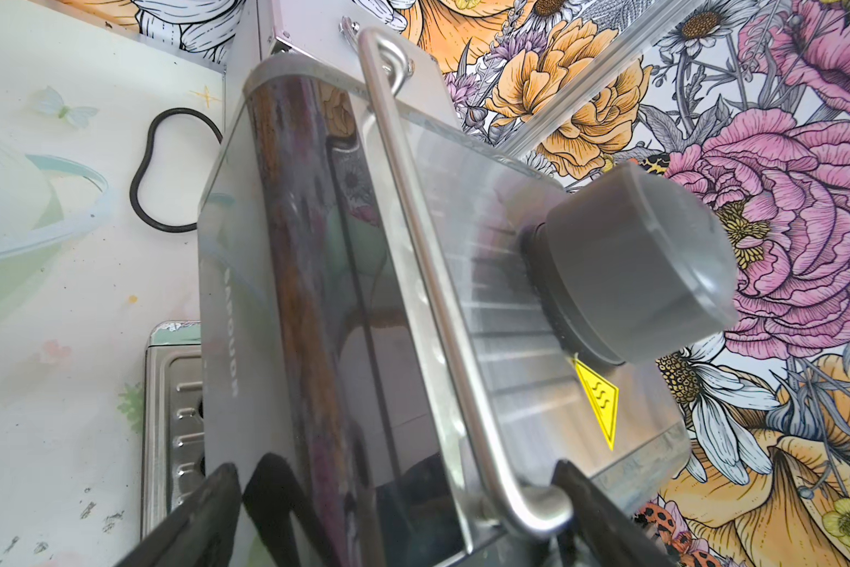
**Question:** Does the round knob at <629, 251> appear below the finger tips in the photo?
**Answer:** no

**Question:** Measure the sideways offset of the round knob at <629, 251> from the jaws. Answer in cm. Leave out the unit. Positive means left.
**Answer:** -8.2

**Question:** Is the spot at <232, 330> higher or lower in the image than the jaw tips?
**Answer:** higher

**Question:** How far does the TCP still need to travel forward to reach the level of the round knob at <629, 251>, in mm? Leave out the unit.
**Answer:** 58

